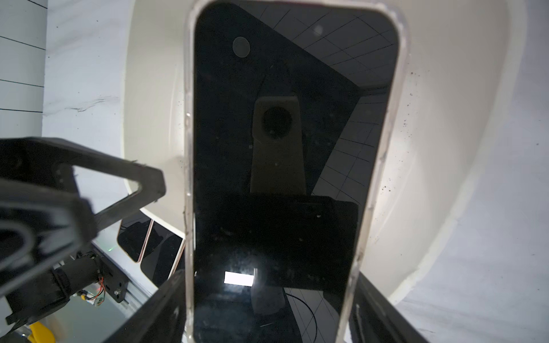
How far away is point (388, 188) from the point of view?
0.220 metres

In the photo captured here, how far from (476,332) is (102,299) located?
0.679 m

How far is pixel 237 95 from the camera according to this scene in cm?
6.4

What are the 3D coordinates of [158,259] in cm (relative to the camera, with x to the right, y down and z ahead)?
(-21.0, 15.8, 37.1)

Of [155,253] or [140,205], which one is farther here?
[155,253]

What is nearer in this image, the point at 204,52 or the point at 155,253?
the point at 204,52

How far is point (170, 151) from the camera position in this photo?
31.7 centimetres

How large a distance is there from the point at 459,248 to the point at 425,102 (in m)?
0.150

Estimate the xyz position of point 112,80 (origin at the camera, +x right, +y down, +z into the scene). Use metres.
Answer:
(-0.292, -0.160, 0.361)

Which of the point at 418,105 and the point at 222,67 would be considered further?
the point at 418,105

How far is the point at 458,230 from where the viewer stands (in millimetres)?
203

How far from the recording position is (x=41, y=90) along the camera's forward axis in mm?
453

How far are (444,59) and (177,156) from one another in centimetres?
35.9

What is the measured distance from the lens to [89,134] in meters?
0.407

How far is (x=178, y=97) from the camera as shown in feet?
1.016

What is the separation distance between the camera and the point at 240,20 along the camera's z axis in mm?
60

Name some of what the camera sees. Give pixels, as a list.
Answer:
- clear-cased phone (276, 148)

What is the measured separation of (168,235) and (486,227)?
439 mm
